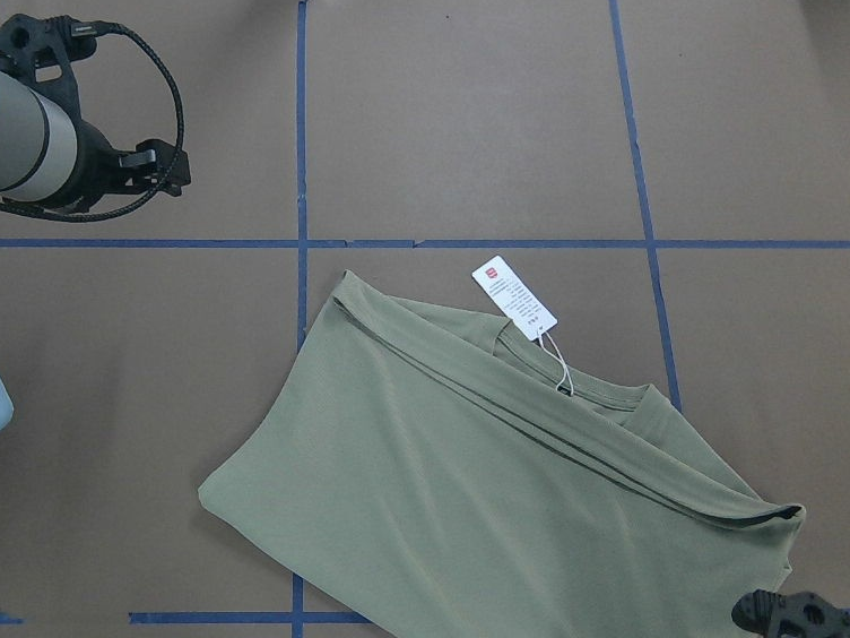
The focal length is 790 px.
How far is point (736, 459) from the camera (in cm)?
81.6
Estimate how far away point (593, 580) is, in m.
0.766
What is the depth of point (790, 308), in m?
0.874
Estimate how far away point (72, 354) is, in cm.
85.3
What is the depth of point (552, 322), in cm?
86.6
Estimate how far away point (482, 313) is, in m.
0.862
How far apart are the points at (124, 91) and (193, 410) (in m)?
0.421
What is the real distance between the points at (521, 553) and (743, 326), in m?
0.359
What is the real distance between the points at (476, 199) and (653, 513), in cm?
39.2
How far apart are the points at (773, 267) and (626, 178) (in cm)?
19.0
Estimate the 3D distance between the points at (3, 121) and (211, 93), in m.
0.538
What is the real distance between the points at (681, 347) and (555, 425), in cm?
17.5
